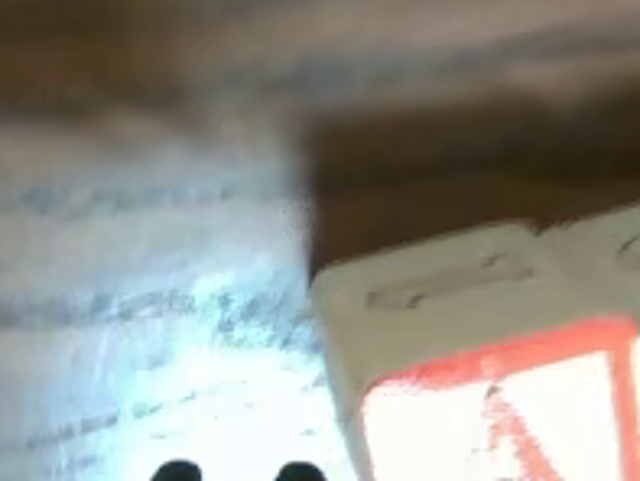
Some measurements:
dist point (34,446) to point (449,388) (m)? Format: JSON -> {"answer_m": 0.059}
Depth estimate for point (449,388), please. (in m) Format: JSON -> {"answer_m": 0.113}
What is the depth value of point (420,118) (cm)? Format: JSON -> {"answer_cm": 13.4}
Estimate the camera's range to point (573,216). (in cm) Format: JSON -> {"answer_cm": 14.3}
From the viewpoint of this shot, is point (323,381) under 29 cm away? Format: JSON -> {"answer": true}
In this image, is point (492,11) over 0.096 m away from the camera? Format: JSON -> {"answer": true}
